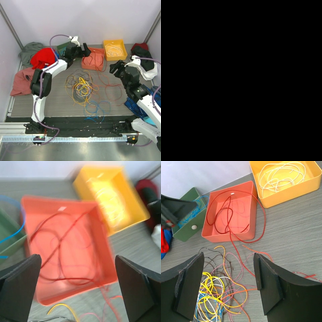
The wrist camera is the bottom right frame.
Robot self-check: advance 30 cm in gripper direction; still short of the orange-red tray at 227,238?
No.
What direction, left or right, puts the gripper in line with the yellow tray at 291,194?
The answer is right.
How far left or right of the fingertips is the orange-red tray at 227,238?
1.0 cm left to line up with the orange-red tray at 227,238.
camera to the yellow tray at 291,194 distance pls
40.9 cm.
